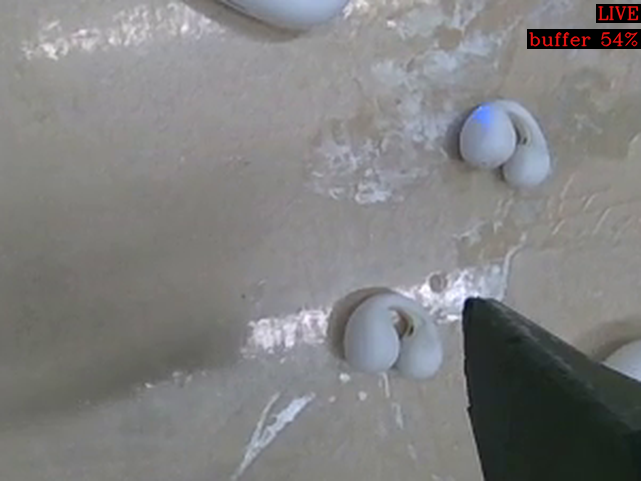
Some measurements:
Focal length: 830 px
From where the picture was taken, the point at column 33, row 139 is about 20.1 cm away.
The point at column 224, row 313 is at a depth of 22.1 cm.
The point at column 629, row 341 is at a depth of 26.4 cm.
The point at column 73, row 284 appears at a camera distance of 20.8 cm.
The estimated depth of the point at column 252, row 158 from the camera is 21.9 cm.
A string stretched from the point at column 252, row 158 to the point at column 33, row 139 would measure 5.6 cm.
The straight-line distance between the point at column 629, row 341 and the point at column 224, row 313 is 12.8 cm.
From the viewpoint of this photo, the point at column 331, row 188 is 22.7 cm away.
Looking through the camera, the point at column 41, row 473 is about 21.1 cm away.
